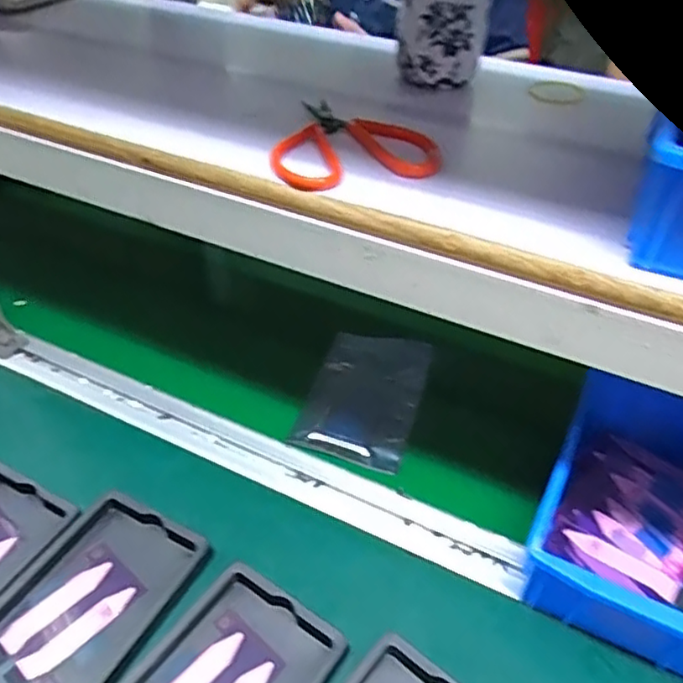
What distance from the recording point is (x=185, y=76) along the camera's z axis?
0.702 m

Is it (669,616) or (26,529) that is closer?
(669,616)

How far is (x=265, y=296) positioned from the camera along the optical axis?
88.0 centimetres

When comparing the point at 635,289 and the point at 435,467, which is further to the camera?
the point at 435,467

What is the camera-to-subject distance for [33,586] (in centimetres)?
41.1

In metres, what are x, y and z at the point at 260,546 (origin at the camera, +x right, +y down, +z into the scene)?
(-0.059, 0.150, 0.468)

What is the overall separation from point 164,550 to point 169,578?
2.3 cm

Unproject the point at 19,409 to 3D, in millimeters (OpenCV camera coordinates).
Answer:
(-274, 57, 544)

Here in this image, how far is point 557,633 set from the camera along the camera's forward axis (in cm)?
39.9

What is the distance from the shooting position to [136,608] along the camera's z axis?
0.402 metres

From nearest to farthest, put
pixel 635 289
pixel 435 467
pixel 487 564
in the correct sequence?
pixel 635 289 < pixel 487 564 < pixel 435 467

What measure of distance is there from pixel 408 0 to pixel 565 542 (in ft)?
1.297

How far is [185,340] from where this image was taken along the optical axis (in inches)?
36.96

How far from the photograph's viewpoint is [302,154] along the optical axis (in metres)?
0.395

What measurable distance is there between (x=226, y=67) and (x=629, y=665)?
669mm

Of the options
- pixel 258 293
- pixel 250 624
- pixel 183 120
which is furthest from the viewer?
pixel 258 293

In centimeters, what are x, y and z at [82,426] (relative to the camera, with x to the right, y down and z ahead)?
(-21.9, 7.2, 54.1)

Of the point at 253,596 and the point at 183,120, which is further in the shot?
the point at 183,120

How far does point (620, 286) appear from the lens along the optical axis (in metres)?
0.307

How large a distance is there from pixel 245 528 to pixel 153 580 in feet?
0.274

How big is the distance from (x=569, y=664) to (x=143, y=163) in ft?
1.324

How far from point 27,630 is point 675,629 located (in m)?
0.381

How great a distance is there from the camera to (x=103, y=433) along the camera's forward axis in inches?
21.11
